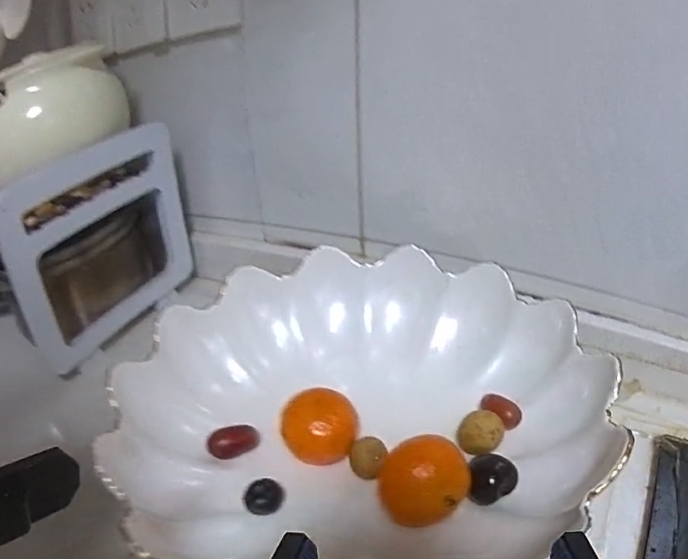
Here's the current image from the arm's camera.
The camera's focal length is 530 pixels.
Which lies at the greater depth: pixel (96, 456) or the white scalloped bowl at pixel (358, 317)? Reply in plain English.
Probably the white scalloped bowl at pixel (358, 317).
Camera distance of pixel (667, 284)? Reply in plain English.
About 12.2 in from the camera.
Give the 3D distance separating the white scalloped bowl at pixel (358, 317) and pixel (364, 426). Reply in plain English.
Straight line: 3.4 in.
